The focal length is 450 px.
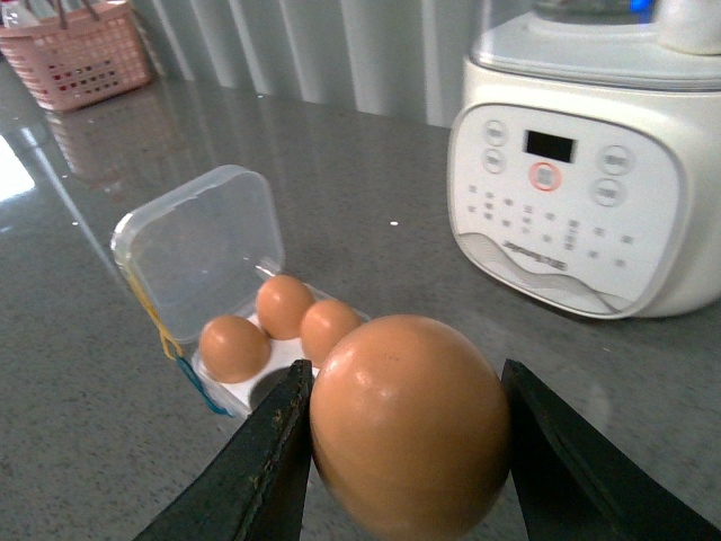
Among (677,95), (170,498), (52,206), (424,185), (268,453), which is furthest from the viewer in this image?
(52,206)

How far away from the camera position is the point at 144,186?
632mm

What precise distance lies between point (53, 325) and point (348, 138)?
0.437 m

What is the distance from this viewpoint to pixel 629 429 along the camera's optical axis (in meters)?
0.253

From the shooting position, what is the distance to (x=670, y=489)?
226mm

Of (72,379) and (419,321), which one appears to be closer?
(419,321)

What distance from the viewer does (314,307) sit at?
0.288 metres

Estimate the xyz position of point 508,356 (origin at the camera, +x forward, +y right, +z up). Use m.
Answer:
(0.306, 0.100, -0.055)

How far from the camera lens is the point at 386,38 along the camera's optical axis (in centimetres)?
62.3

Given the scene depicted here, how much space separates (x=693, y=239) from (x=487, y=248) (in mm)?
126

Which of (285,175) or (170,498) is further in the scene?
(285,175)

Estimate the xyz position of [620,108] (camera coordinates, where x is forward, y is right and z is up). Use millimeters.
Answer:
(220, 128, 83)

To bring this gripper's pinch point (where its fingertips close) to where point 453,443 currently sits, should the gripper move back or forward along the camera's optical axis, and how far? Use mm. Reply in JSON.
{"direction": "back", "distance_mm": 23}

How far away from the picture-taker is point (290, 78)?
2.691ft

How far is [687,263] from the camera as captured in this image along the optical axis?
0.248 m

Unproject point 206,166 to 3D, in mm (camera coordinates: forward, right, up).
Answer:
(654, -227, 161)

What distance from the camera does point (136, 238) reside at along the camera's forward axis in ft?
0.810

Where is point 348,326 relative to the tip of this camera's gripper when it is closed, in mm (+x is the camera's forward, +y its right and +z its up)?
(179, -16, -9)

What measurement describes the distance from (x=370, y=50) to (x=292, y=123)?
17.2 cm

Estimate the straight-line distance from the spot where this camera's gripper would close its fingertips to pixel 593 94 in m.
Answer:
0.204

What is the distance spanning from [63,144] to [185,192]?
77.7 centimetres

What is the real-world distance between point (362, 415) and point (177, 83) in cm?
122.3

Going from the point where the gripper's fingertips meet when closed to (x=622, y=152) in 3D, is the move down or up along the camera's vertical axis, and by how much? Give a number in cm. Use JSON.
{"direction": "up", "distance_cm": 8.5}

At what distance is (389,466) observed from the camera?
0.077 metres

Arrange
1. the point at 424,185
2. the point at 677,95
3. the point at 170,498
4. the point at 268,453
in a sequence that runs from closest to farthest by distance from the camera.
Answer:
1. the point at 268,453
2. the point at 677,95
3. the point at 170,498
4. the point at 424,185

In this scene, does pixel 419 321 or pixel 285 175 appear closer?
pixel 419 321

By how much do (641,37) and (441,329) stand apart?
0.243 metres
